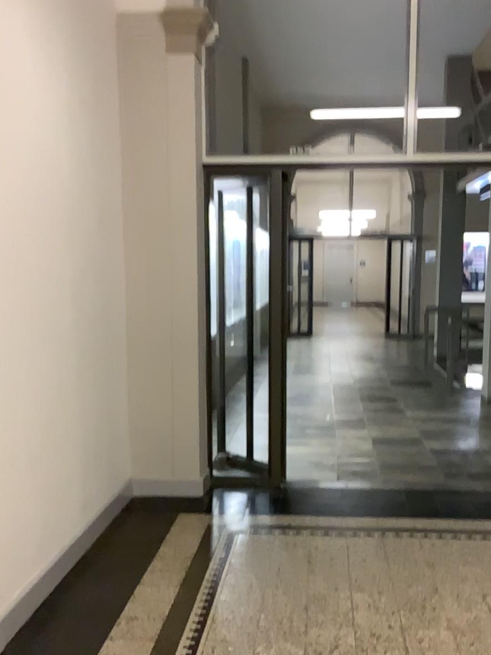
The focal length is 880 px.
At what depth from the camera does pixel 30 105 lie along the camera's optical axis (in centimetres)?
397

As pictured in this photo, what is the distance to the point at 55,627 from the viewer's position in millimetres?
3541

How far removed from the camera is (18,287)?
3.71 m

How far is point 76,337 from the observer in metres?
4.66

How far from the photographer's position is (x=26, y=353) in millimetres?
3780

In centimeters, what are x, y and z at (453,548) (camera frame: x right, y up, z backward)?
(106, -113, -442)

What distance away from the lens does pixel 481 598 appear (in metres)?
3.77

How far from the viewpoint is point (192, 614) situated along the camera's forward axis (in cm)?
362

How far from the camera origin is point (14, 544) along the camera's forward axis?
142 inches

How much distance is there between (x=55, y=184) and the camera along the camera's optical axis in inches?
171
